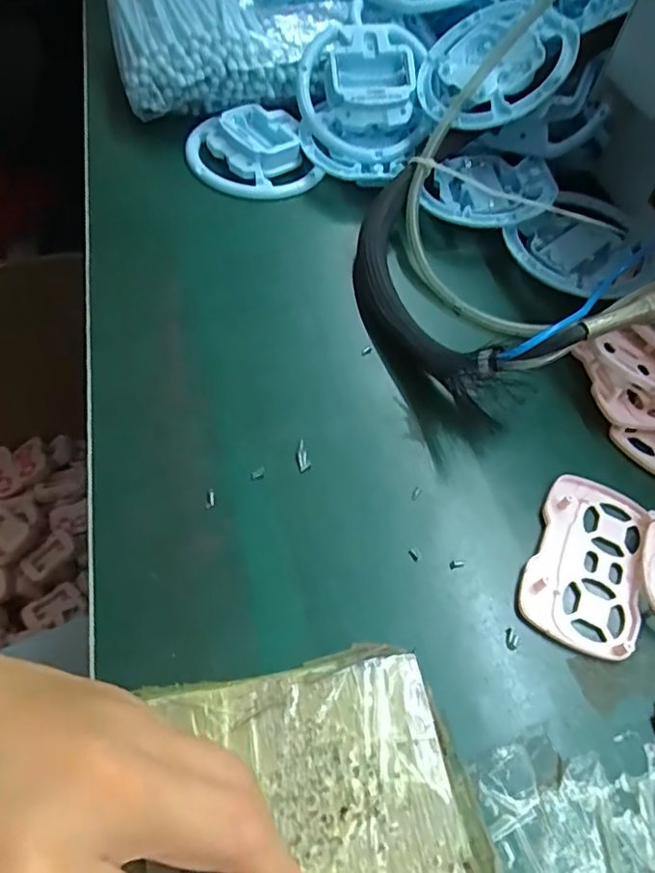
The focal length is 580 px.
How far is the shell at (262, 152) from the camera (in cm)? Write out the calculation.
Edges: (190, 170), (321, 170)
Real span ≈ 9.7 cm
Span in the image = 321 - 190 = 131 px
Distance = focal length × real span / span in the image = 580 × 9.7 / 131 = 42.9 cm
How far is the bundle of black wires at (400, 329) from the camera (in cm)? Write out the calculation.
Edges: (369, 205), (482, 445)
Real span ≈ 16.2 cm
Span in the image = √((482 - 369)² + (445 - 205)²) = 265 px
Distance = focal length × real span / span in the image = 580 × 16.2 / 265 = 35.5 cm
